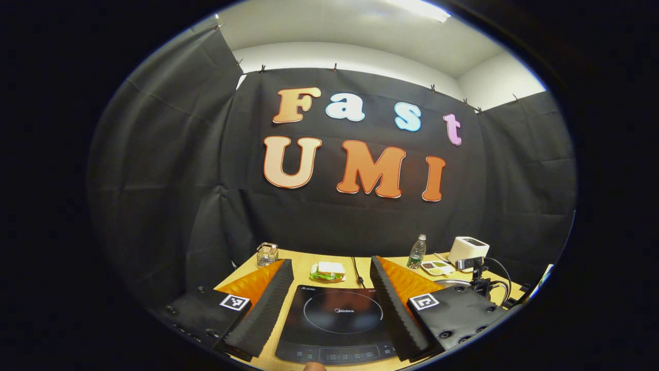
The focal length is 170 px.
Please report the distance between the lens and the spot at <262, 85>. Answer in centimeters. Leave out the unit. 80.2
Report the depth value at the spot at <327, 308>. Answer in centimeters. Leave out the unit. 32.0
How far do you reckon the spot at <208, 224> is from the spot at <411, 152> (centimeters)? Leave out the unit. 115.1
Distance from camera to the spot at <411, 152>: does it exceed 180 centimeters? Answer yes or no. No
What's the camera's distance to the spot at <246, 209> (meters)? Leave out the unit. 0.830
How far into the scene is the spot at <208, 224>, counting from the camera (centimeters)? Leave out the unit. 66.4
